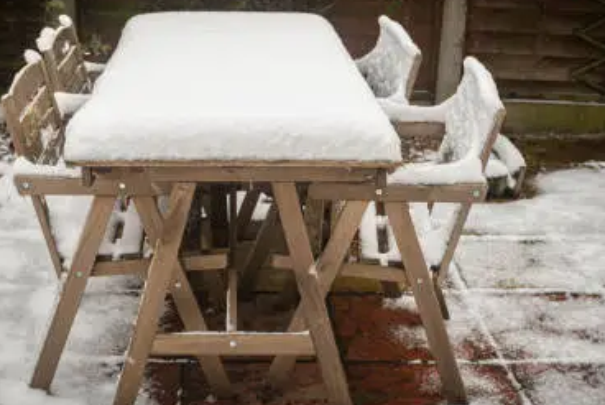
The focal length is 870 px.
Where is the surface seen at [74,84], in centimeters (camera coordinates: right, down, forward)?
(-120, -62, 454)

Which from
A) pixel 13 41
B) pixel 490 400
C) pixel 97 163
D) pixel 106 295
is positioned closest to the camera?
pixel 97 163

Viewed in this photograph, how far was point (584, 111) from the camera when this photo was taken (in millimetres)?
7770

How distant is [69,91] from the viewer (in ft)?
14.4

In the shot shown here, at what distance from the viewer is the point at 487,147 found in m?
3.21

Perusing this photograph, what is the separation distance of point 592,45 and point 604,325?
4.12 m

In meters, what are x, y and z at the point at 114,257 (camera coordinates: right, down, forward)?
(-0.75, 0.22, 3.43)

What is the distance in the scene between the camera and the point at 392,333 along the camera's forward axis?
160 inches

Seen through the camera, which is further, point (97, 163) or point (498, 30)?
point (498, 30)

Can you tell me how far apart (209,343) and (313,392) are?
572 mm

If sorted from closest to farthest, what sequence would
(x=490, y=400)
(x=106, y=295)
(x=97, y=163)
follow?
(x=97, y=163) → (x=490, y=400) → (x=106, y=295)

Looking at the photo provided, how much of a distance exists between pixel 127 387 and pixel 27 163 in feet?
2.98

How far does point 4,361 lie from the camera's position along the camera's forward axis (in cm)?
364

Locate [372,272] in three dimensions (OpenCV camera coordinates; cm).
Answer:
(28, 29, 361)

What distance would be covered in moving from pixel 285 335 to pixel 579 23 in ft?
17.9

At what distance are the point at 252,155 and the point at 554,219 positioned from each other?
3.24 meters

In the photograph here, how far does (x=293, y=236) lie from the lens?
3.12 meters

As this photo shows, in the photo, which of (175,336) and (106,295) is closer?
(175,336)

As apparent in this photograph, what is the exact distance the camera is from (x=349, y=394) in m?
3.41

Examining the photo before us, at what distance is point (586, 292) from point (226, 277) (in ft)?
6.17

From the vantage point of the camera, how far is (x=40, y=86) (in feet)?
12.3

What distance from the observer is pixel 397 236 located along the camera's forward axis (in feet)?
10.6

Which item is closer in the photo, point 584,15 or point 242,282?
point 242,282
